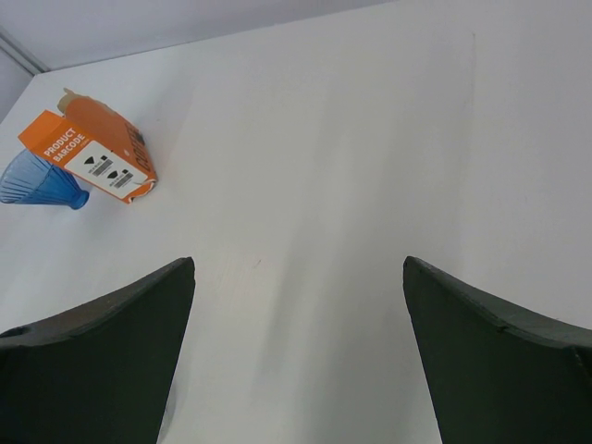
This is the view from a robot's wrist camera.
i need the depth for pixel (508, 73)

36.1 cm

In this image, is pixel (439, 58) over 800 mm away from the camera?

no

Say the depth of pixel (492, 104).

35.1 cm

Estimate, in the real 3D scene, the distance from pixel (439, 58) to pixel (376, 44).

8.7 cm

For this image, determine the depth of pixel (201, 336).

34.6 cm

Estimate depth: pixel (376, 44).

45.0 cm

